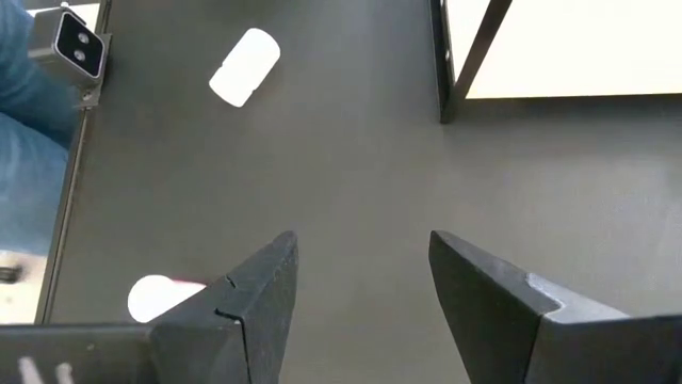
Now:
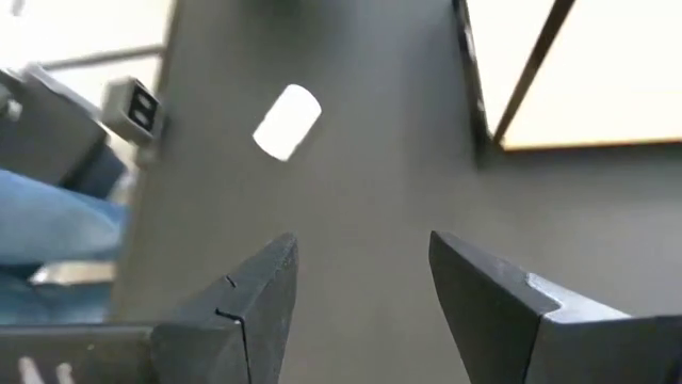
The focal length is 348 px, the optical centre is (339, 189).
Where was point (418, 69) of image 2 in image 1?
[387, 17]
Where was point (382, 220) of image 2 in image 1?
[343, 173]
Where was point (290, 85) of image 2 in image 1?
[250, 30]
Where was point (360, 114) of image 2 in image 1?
[324, 62]
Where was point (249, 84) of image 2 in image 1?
[204, 24]
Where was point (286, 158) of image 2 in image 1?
[241, 104]
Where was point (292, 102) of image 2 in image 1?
[251, 47]
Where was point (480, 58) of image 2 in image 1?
[449, 2]
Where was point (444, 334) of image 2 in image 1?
[401, 286]
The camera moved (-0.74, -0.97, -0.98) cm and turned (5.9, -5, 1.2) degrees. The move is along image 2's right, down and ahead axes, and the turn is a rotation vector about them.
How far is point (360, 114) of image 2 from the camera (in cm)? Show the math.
Same point in image 1: (324, 62)
Lens distortion: small
With the camera's turn undone = (324, 62) rotated by (-5.9, 5, -1.2) degrees = (352, 101)
Shift in y = 101 - 114 = -13 px
Pixels from centre = 101 - 189 = -88 px
Depth = (focal length * move down - pixels from centre * move ahead) / shift = (348 * (-0.97) - (-88) * (-0.98)) / (-13) = (-337.56 - 86.24) / (-13) = -423.8 / (-13) = 32.6 cm
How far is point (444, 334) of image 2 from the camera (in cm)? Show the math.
Same point in image 1: (401, 286)
Lens distortion: small
With the camera's turn undone = (401, 286) rotated by (-5.9, 5, -1.2) degrees = (438, 327)
Shift in y = 327 - 334 = -7 px, too small to triangulate
Depth ≈ 24.6 cm
